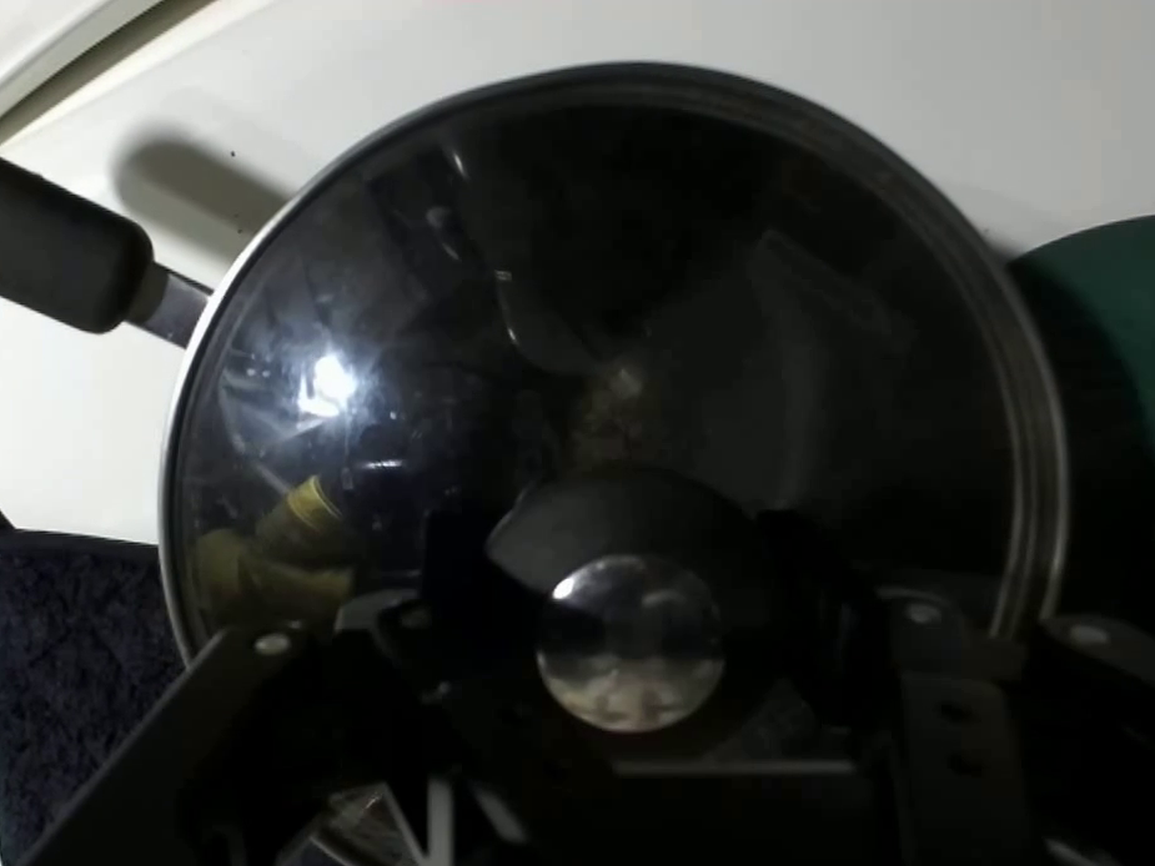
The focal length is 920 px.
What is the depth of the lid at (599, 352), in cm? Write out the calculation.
True size: about 16.8 cm
Edge pixels: (187, 362), (1035, 343)
Size in pixels = sqrt((1035 - 187)^2 + (362 - 343)^2) = 848 px
Distance from the camera = focal length * true size / size in pixels = 920 * 16.8 / 848 = 18.2 cm
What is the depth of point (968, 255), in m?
0.178
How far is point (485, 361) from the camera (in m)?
0.185
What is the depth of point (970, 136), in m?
0.294
